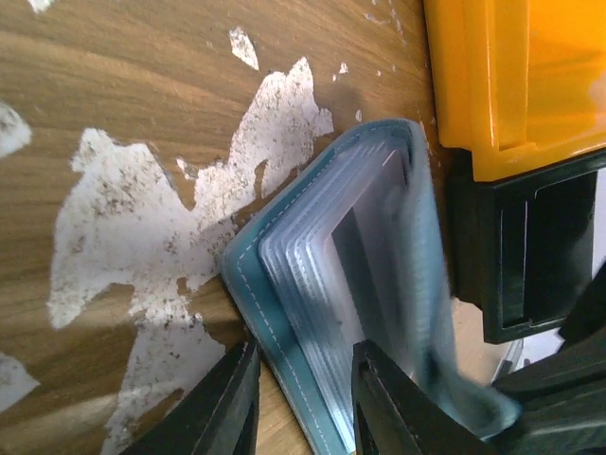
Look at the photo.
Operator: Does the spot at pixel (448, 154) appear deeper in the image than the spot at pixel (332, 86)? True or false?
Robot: true
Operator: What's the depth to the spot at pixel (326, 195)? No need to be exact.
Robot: 101 millimeters
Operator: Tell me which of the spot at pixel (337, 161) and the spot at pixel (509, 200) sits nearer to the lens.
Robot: the spot at pixel (337, 161)
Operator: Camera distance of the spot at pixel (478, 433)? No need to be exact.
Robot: 94 millimeters
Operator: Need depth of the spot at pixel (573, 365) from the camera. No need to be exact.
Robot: 95 millimeters
